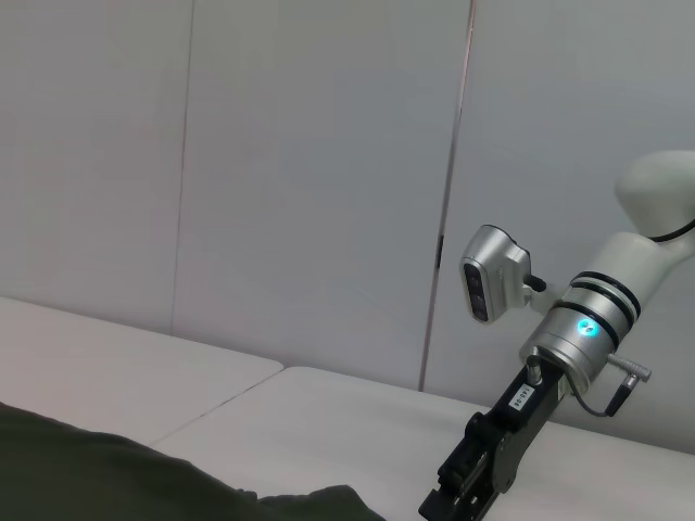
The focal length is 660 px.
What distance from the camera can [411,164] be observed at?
30.55 inches

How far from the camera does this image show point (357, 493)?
550 millimetres

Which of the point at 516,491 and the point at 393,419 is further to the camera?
the point at 393,419

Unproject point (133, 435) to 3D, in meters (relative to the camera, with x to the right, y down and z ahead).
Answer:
(-0.190, 0.157, 0.612)

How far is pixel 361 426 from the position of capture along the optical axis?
68.7 cm

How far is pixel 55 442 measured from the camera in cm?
57.7

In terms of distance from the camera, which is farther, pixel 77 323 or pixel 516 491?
pixel 77 323

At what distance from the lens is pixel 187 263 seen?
906 mm

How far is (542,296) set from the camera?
56.8 cm

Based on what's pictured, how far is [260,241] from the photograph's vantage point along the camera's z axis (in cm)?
86.2

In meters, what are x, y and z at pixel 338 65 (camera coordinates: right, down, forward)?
(-0.002, -0.238, 0.792)

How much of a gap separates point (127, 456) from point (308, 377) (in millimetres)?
298

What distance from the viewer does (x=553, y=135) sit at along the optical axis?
717 mm

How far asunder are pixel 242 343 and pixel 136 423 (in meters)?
0.267

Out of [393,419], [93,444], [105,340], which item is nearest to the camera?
[93,444]

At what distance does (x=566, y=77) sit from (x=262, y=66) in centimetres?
36.0

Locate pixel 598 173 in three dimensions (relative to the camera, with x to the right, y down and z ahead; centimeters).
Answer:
(27.4, -9.7, 70.7)

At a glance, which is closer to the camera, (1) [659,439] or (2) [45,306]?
(1) [659,439]

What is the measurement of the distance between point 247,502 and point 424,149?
0.446 m

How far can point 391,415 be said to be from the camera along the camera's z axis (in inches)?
28.62

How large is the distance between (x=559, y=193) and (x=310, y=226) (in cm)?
29.9

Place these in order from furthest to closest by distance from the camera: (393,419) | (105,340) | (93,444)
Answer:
(105,340) > (393,419) > (93,444)

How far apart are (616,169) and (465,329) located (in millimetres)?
241
